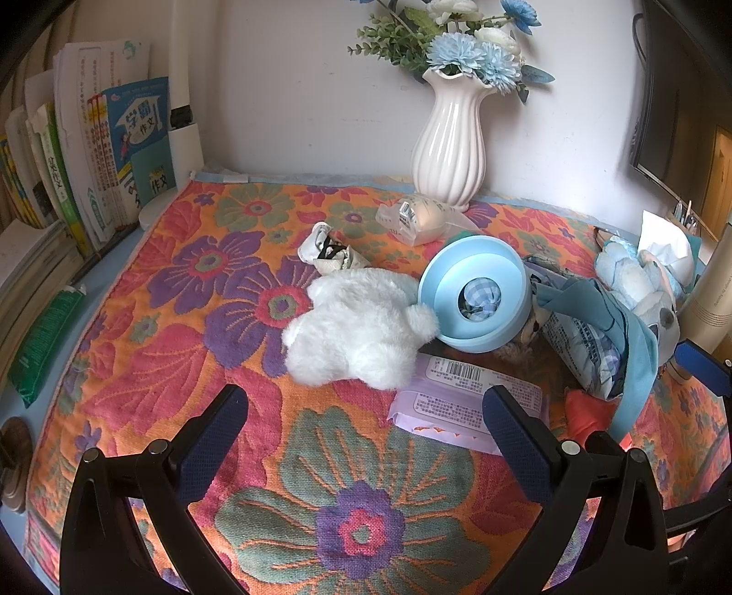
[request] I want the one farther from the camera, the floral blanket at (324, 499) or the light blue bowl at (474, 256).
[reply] The light blue bowl is farther.
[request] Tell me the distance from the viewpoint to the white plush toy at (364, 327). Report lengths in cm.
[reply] It's 12.6 centimetres away.
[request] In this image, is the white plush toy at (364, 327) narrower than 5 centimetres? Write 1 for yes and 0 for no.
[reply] 0
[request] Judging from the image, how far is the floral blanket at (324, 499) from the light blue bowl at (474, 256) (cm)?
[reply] Close to 15.7 centimetres.
